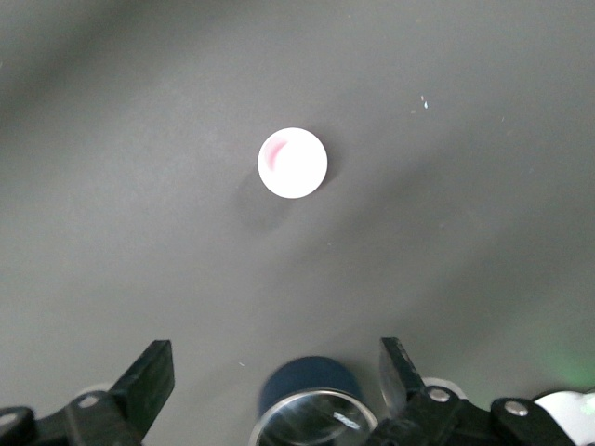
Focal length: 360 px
What depth does the camera see the spot at (53, 387) at?
A: 102.0 cm B: 72.0 cm C: 50.9 cm D: 35.9 cm
Answer: C: 50.9 cm
Estimate depth: the spot at (198, 237).
A: 48.3 cm B: 12.7 cm C: 94.3 cm D: 24.8 cm
Answer: A: 48.3 cm
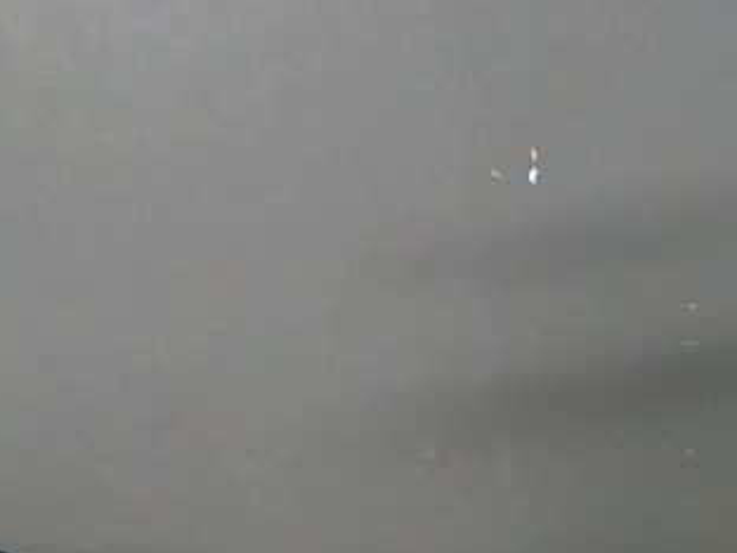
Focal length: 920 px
What depth does the camera see the spot at (698, 185) at?
A: 317.0 cm B: 90.1 cm C: 48.0 cm D: 169.0 cm
Answer: C: 48.0 cm
Estimate depth: the spot at (475, 544).
A: 53.6 cm B: 82.9 cm C: 34.6 cm
Answer: A: 53.6 cm
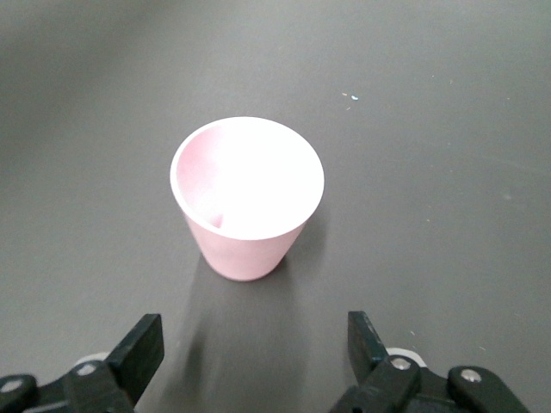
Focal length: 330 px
What depth does the camera see the spot at (103, 165) at?
A: 11.4 cm B: 25.0 cm
Answer: B: 25.0 cm
Estimate depth: the spot at (176, 211).
A: 23.7 cm B: 47.5 cm
Answer: A: 23.7 cm
